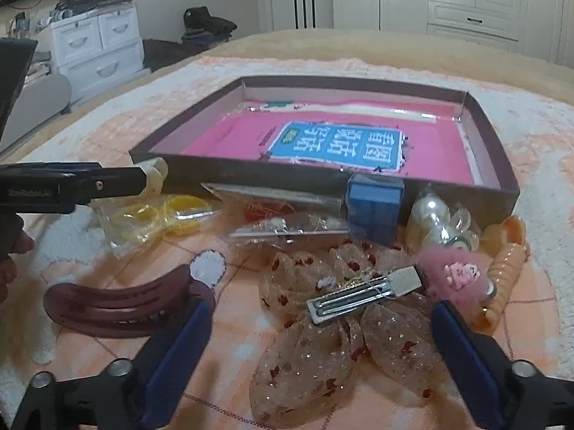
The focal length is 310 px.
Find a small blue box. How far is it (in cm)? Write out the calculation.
Pixel: (372, 212)
Edge pixels: (345, 203), (399, 213)
Apparent span = √((399 − 345)² + (213 − 203)²) = 55 px
True span ≈ 3.0 cm
Distance from the camera = focal length × true span / apparent span = 310 × 3.0 / 55 = 16.9 cm
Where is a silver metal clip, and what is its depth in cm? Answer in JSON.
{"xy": [360, 299], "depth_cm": 11.5}
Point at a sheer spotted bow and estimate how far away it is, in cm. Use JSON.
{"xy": [315, 369], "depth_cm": 10.3}
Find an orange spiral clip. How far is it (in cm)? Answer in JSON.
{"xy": [502, 284], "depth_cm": 14.1}
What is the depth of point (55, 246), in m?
0.181
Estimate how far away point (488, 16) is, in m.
1.845
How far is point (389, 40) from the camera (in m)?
1.030
